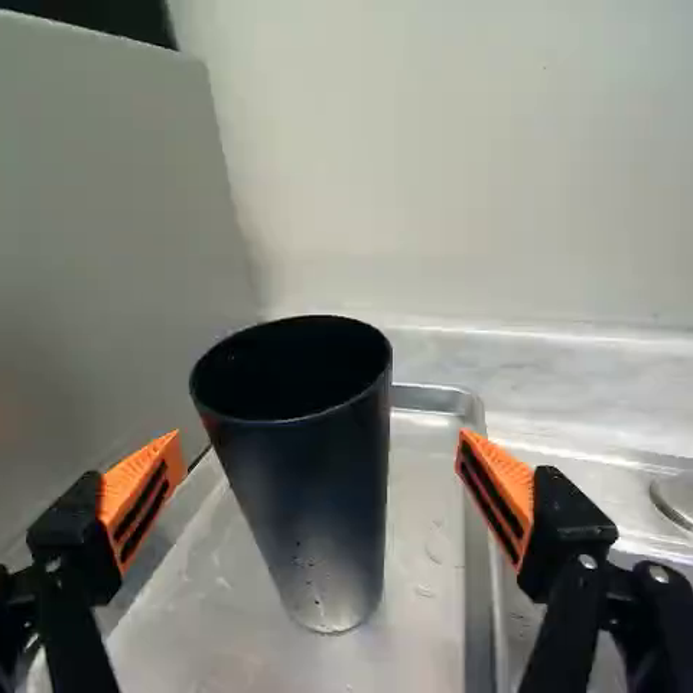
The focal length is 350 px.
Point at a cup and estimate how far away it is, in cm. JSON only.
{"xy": [325, 493], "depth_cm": 13.6}
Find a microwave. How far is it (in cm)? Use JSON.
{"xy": [31, 319], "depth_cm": 17.3}
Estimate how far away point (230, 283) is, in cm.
32.1
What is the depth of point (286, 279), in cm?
40.5
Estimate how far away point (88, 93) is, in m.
0.185
